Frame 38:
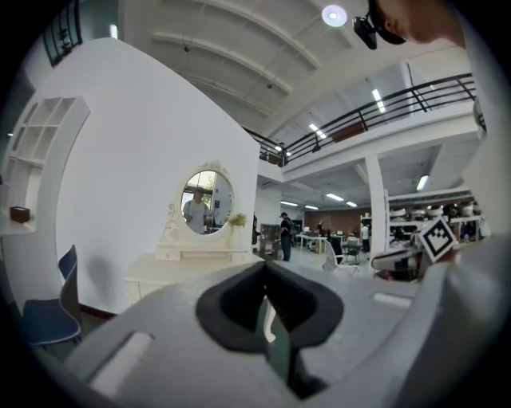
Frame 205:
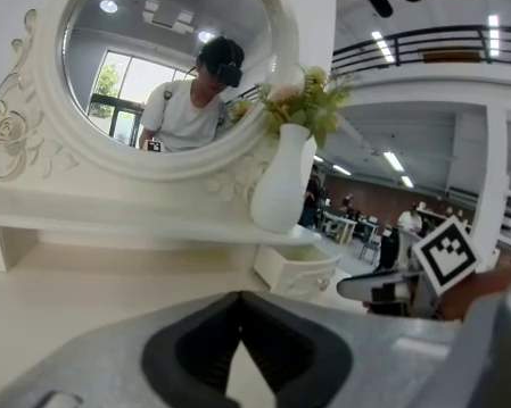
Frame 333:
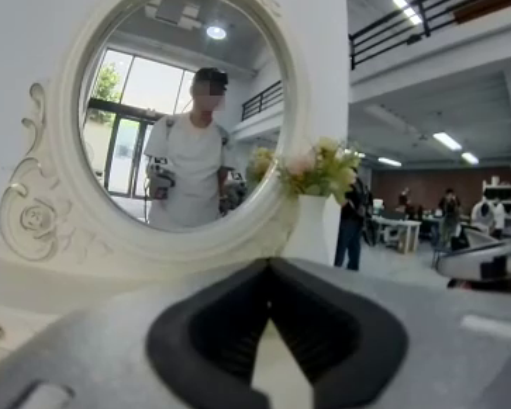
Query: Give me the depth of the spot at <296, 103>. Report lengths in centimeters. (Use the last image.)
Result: 53.0 cm.
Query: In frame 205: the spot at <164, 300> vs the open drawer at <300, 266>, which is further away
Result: The open drawer at <300, 266>.
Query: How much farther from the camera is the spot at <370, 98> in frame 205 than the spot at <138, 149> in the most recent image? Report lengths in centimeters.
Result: 175.5 cm.
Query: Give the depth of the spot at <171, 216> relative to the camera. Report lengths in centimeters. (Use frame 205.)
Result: 28.3 cm.
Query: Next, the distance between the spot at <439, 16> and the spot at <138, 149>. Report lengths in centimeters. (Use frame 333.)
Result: 384.6 cm.
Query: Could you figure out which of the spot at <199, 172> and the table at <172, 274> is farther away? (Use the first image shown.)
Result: The spot at <199, 172>.
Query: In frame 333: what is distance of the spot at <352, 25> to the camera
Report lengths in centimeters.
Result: 298.1 cm.
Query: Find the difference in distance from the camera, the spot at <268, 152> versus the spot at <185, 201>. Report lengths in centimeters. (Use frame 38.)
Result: 313.4 cm.
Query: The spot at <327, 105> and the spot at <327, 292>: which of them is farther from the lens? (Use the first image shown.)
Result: The spot at <327, 105>.
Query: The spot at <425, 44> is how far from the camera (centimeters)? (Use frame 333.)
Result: 166.0 cm.
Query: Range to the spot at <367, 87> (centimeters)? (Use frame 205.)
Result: 220.7 cm.
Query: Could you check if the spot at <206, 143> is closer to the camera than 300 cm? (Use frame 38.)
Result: Yes.
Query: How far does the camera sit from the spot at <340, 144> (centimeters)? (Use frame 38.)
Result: 233.9 cm.
